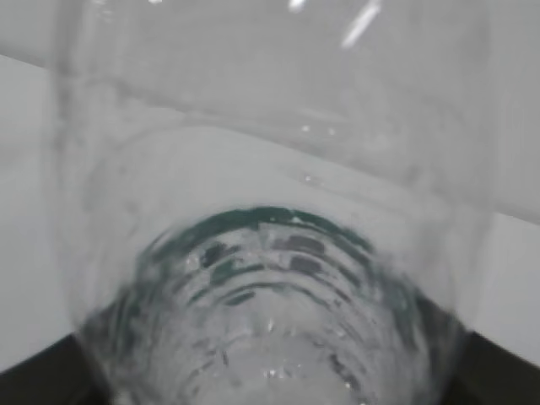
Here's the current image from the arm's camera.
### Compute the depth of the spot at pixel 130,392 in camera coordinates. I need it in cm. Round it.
8

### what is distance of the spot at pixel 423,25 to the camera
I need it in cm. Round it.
38

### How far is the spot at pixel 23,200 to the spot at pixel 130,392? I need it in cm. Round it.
36

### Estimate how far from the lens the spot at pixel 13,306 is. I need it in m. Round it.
0.29

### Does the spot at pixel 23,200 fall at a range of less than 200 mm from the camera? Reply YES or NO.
NO

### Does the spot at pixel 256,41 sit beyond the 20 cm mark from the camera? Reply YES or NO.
YES

